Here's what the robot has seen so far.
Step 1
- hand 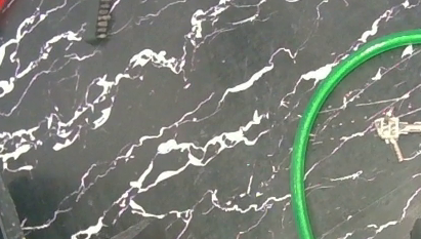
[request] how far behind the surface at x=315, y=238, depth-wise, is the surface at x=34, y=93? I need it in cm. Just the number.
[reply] 19.8
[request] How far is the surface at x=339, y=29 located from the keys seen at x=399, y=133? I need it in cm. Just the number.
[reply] 11.6
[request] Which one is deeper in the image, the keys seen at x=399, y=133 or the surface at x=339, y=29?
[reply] surface at x=339, y=29
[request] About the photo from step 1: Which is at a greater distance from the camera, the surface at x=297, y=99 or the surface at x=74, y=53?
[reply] surface at x=74, y=53
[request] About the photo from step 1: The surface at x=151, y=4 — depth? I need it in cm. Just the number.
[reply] 51.7
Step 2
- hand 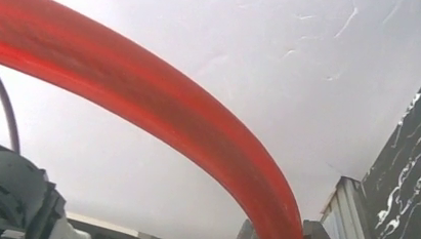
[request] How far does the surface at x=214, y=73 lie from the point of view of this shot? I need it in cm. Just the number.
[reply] 77.3
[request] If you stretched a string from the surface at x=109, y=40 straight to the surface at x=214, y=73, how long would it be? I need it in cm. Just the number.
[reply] 69.0
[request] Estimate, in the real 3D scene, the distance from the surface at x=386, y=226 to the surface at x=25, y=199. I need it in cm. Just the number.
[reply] 49.5
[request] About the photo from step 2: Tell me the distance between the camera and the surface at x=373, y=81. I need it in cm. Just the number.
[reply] 74.4
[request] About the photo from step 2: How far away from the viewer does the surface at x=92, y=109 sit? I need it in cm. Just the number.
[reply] 82.4
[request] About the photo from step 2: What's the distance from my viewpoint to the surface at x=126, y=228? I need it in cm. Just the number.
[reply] 94.3
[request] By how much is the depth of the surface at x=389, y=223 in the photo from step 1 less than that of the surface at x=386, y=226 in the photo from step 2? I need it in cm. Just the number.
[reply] 28.5
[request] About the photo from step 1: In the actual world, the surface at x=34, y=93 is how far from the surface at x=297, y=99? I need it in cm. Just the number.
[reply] 31.4
